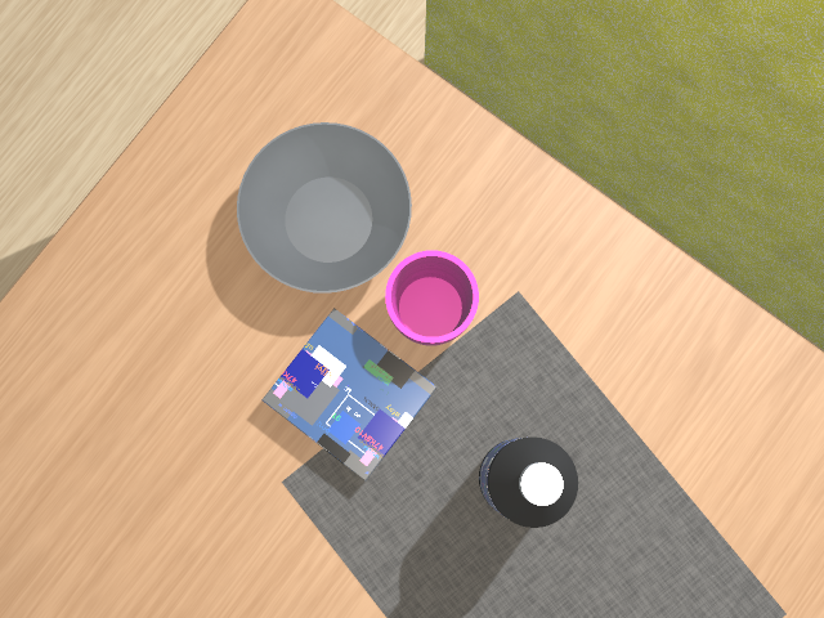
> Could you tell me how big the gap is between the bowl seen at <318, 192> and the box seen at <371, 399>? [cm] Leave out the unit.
1.9
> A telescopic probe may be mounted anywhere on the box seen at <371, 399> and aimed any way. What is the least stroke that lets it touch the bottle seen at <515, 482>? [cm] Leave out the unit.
6.9
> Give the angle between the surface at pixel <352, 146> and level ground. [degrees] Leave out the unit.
56
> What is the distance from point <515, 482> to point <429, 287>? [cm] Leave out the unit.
22.4
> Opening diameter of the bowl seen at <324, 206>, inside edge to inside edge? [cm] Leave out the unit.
14.5
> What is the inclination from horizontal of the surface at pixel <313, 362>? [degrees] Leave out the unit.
0
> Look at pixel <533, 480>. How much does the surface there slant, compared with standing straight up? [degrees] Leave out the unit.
90
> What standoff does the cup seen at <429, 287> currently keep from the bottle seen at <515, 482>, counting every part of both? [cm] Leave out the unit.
9.4
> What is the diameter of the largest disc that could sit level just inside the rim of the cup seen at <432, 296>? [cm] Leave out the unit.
6.7
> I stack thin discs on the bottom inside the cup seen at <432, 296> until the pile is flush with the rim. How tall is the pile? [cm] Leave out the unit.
6.8
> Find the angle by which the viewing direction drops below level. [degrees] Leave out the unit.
82
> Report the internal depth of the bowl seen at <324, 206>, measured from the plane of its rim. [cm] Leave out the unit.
4.7
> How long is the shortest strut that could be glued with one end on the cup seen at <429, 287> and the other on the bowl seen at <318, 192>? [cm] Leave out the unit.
0.9
